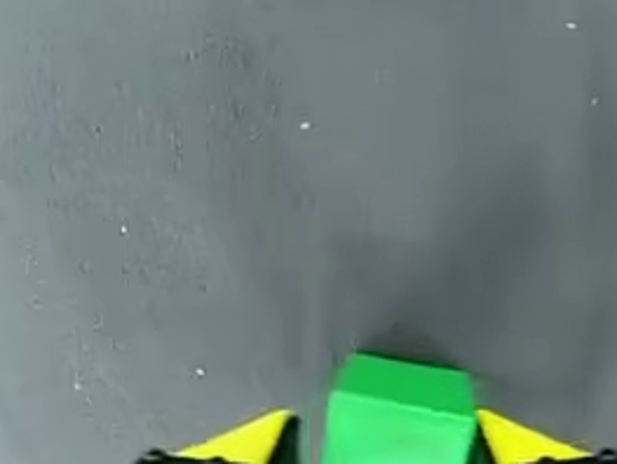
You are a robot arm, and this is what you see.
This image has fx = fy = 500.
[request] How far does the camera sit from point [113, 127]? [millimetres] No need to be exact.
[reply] 141
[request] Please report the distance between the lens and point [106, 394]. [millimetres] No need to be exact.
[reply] 144
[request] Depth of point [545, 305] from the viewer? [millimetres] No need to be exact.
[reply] 114
